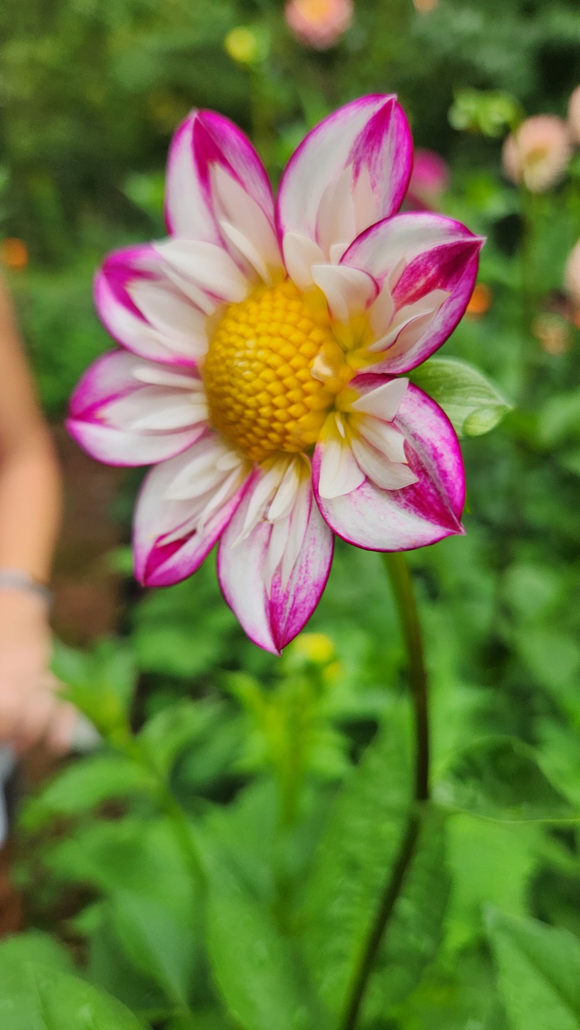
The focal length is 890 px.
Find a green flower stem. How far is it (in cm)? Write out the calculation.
Position in the image: (415, 663)
Opposite edges: (399, 552), (428, 799)
Size in the image = √((428 − 399)² + (799 − 552)²) = 249 px
Physical size ≈ 4.2 cm
Depth = focal length × physical size / size in the image = 890 × 4.2 / 249 = 15.0 cm
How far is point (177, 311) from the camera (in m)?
0.161
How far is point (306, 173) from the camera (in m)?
0.139
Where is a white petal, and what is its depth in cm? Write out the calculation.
Position in the image: (297, 531)
Opposite edges: (282, 589), (309, 477)
Size in the image = √((309 − 282)² + (589 − 477)²) = 115 px
Physical size ≈ 1.8 cm
Depth = focal length × physical size / size in the image = 890 × 1.8 / 115 = 13.9 cm
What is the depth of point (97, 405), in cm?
16.3
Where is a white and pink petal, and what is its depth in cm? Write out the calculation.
Position in the image: (275, 559)
Opposite edges: (267, 650), (290, 467)
Size in the image = √((290 − 267)² + (650 − 467)²) = 184 px
Physical size ≈ 2.9 cm
Depth = focal length × physical size / size in the image = 890 × 2.9 / 184 = 14.0 cm
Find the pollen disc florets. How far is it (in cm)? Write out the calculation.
Position in the image: (273, 371)
Opposite edges: (259, 460), (287, 280)
Size in the image = √((287 − 259)² + (460 − 280)²) = 182 px
Physical size ≈ 3.0 cm
Depth = focal length × physical size / size in the image = 890 × 3.0 / 182 = 14.7 cm
